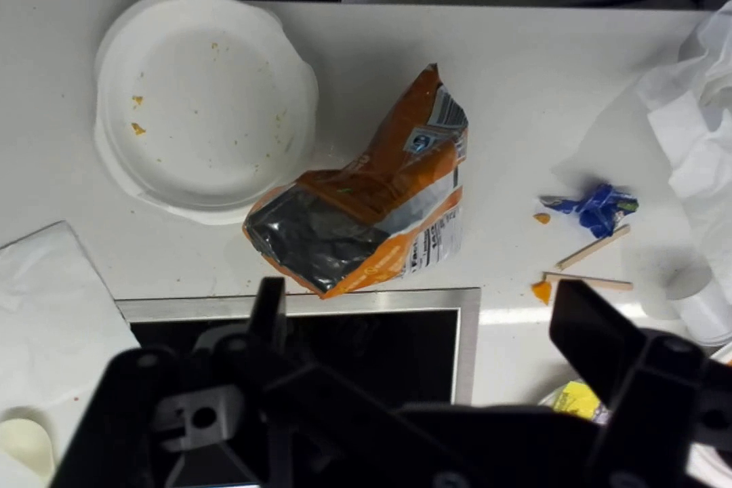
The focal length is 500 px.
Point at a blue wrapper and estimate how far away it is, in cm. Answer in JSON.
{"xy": [602, 209], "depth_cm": 37.8}
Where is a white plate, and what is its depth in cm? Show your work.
Pixel: (205, 102)
Endpoints: (96, 111), (316, 113)
Apparent size = √((316 − 96)² + (113 − 111)²) = 220 px
True size ≈ 14.1 cm
Distance from the camera = focal length × true size ÷ apparent size = 500 × 14.1 ÷ 220 = 32.0 cm
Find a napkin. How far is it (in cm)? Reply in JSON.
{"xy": [26, 324], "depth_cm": 36.2}
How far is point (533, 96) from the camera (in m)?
0.35
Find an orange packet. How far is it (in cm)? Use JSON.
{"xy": [389, 190], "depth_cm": 23.9}
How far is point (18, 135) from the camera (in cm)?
32.7
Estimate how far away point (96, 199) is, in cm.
34.4
